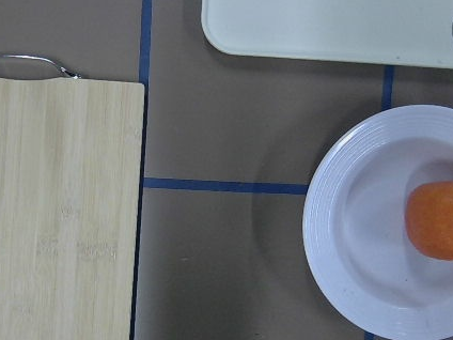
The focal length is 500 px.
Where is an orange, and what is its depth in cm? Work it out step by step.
Location: (450, 214)
Edges: (450, 182), (450, 259)
Apparent size = 259 − 182 = 77 px
True size ≈ 6.8 cm
Depth = focal length × true size / apparent size = 500 × 6.8 / 77 = 44.2 cm
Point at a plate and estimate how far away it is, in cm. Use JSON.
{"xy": [402, 294], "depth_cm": 48.0}
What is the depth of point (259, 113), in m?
0.485
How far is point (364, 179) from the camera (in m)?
0.476
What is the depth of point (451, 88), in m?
0.490
